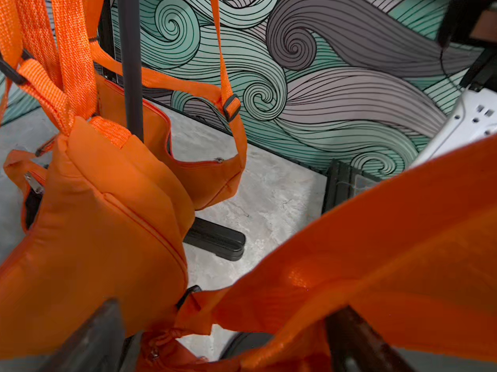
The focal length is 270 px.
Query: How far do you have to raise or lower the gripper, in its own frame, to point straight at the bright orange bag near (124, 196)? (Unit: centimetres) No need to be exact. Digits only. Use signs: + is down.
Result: 3
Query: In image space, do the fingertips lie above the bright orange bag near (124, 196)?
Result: no
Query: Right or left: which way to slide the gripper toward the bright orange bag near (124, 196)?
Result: left
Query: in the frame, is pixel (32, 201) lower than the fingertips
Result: no
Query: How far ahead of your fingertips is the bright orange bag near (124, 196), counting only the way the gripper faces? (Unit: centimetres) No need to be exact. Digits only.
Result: 10
